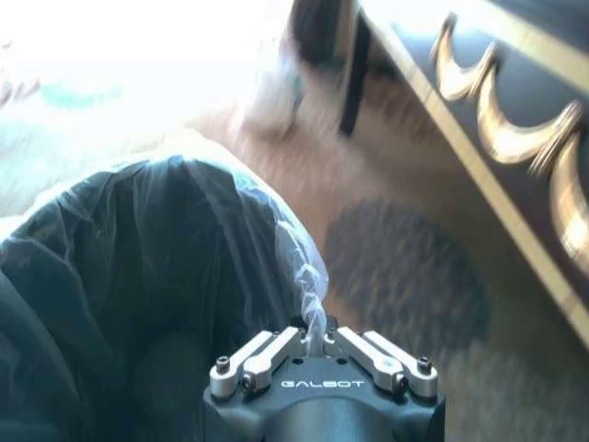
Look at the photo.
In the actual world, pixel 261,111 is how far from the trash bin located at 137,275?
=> 72.7 cm
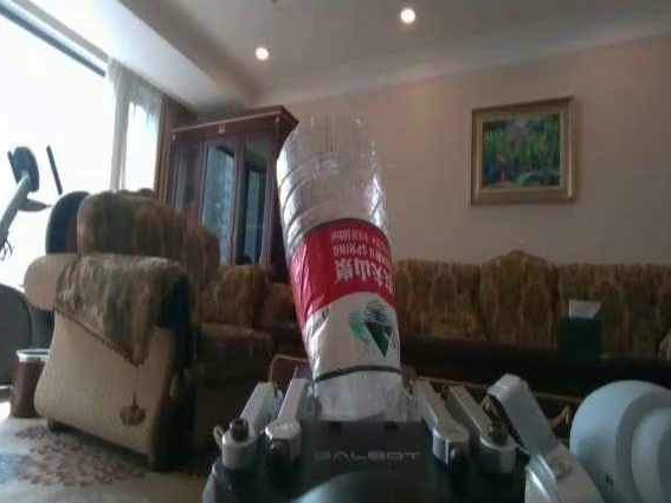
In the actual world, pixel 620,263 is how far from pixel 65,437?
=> 349.0 cm
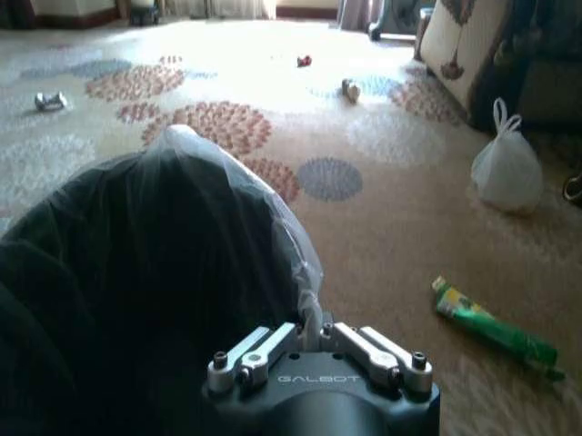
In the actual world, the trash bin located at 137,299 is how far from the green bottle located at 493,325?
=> 66.4 cm
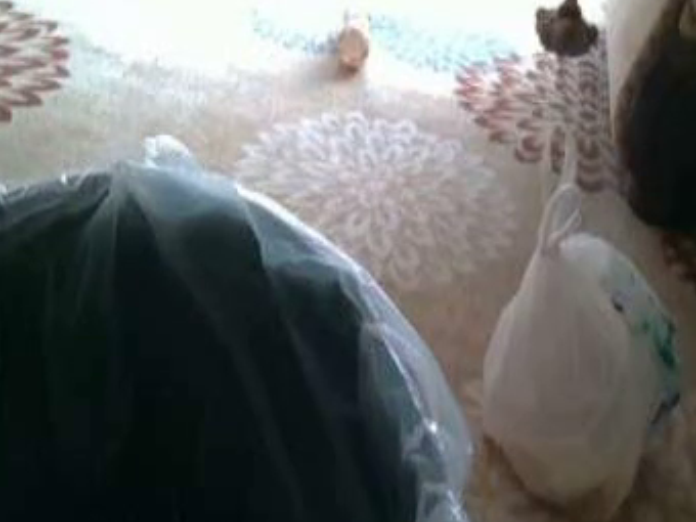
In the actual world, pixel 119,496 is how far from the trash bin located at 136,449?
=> 1.5 cm
